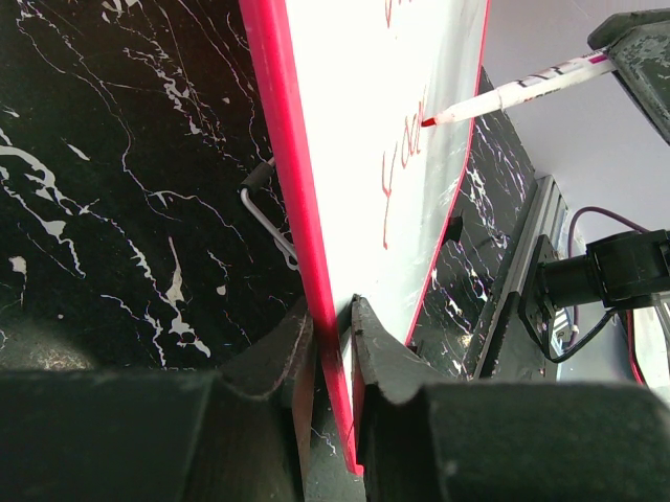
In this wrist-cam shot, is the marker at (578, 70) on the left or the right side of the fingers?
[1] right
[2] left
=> 1
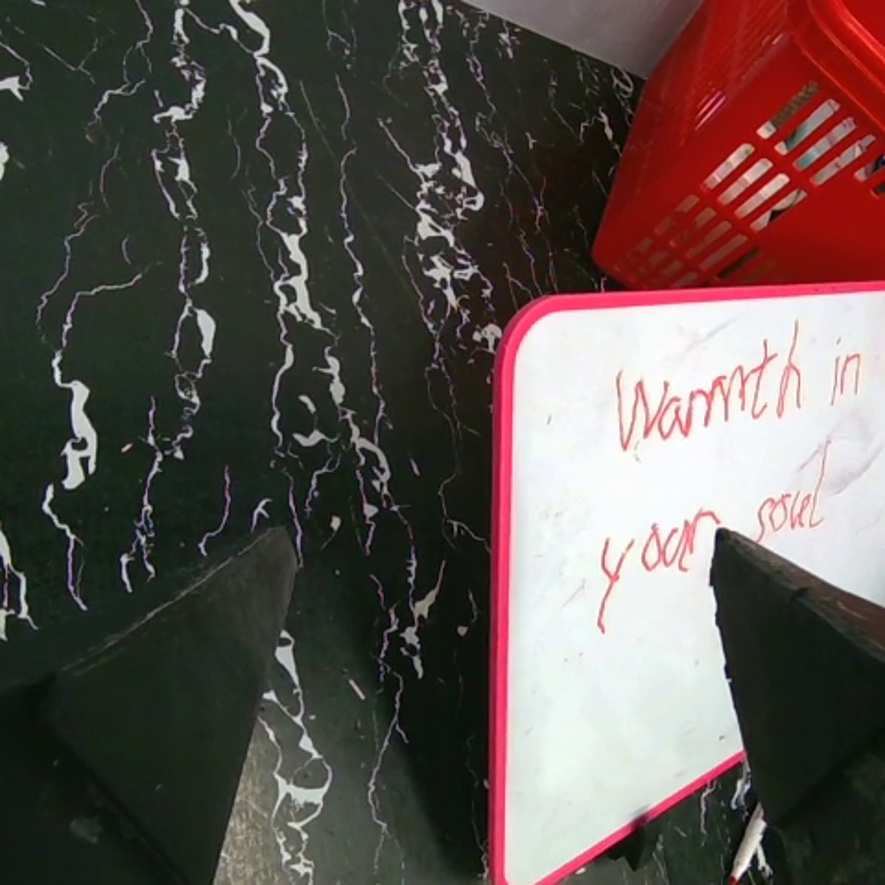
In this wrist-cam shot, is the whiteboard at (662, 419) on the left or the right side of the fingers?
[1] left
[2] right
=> 2
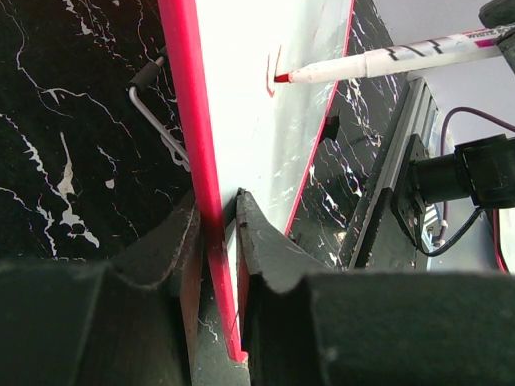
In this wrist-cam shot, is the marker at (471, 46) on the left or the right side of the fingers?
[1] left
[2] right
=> 2
